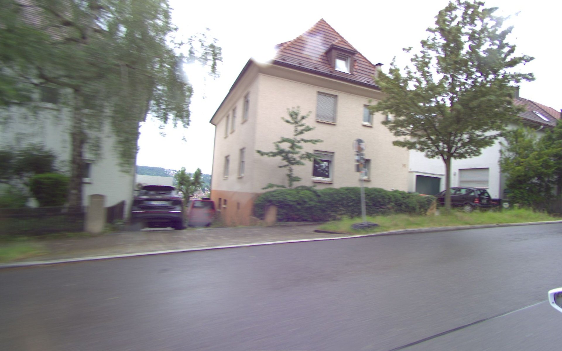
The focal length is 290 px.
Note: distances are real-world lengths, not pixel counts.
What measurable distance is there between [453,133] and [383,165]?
586 cm

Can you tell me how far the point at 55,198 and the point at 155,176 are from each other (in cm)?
1482

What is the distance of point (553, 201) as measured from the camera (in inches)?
744

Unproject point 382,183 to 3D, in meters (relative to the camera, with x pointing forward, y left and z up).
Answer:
(16.64, -5.75, -0.33)

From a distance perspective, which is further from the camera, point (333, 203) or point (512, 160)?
point (512, 160)

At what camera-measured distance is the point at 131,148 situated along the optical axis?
846cm

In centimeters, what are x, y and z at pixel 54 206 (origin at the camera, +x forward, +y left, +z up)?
(1021, 809, -98)

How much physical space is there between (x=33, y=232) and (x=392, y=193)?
1398cm

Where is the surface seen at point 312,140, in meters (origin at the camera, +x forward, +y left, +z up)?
(12.64, -1.30, 1.56)

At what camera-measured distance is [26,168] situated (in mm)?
10310

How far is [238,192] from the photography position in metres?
15.6

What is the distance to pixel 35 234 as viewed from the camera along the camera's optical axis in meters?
8.14

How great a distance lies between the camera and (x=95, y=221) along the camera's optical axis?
28.8 ft

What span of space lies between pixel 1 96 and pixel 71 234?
456 cm

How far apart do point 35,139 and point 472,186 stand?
85.1 ft

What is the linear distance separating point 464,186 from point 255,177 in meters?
16.7

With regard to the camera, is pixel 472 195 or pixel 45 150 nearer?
pixel 45 150

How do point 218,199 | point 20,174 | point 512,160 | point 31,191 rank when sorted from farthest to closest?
point 218,199
point 512,160
point 20,174
point 31,191

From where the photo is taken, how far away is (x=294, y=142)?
494 inches

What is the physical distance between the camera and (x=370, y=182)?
16.3m

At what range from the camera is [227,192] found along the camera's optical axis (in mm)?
18286

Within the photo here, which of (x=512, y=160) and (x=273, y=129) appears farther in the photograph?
(x=512, y=160)

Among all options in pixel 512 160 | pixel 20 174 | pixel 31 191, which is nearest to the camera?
pixel 31 191
